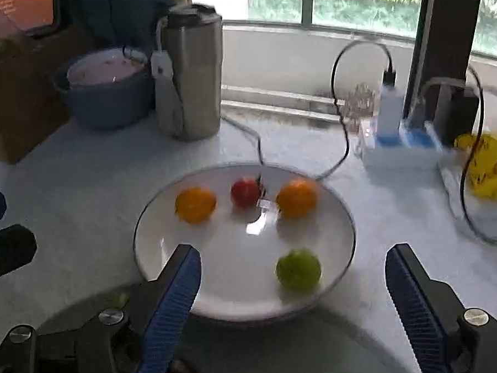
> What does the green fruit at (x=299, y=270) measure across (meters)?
That'd be about 0.032 meters.
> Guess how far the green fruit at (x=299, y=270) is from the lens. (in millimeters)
Looks like 228 millimeters.
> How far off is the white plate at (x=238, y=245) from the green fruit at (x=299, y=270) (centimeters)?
About 7.2 centimeters apart.
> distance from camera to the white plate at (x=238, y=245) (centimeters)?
27.8 centimeters from the camera.
